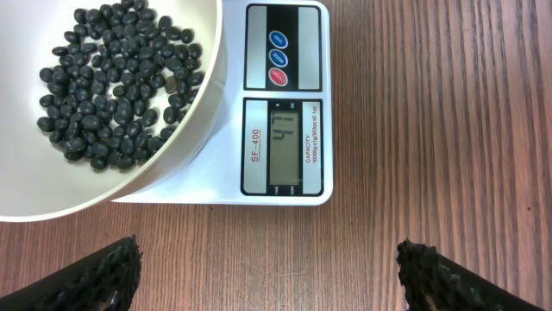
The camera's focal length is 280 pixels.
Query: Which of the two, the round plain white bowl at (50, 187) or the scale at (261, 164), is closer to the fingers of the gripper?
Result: The scale.
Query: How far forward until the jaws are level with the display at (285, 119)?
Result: 116mm.
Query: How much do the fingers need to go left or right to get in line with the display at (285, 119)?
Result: 6mm to the right.
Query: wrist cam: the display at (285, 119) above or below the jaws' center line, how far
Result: 9mm up.
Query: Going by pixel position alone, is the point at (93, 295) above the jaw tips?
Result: No.
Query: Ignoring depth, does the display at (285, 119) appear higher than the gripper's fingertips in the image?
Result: Yes.
